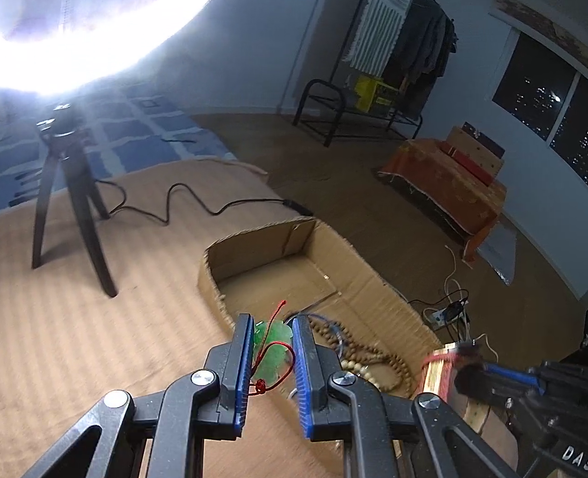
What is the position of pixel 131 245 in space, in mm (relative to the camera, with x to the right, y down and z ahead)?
(-204, 7, 314)

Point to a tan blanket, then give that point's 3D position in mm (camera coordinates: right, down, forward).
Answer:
(40, 330), at (-255, 90, 189)

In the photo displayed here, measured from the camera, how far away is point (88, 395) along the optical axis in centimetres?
17.1

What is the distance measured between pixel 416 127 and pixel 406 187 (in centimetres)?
164.8

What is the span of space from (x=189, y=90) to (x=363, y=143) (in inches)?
51.73

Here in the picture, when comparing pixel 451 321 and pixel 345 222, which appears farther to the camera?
pixel 345 222

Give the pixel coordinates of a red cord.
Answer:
(260, 386)

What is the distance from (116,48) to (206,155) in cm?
40.5

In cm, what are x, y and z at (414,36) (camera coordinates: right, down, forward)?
(90.7, -146.8, 152.6)

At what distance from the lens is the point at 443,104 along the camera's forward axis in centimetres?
244.3

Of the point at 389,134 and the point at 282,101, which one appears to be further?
the point at 389,134

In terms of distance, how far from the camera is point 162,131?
0.59 m

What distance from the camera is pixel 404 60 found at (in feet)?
5.48

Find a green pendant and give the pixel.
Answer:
(273,350)

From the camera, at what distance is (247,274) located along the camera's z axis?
1.089 ft

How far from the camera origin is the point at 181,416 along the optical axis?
0.190ft

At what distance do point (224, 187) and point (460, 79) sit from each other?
303.2 centimetres

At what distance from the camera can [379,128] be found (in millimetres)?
2684

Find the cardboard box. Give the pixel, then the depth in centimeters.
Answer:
(390, 295), 31.0 centimeters

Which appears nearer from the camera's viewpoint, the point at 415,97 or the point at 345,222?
the point at 345,222

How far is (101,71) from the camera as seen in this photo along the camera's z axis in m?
0.16
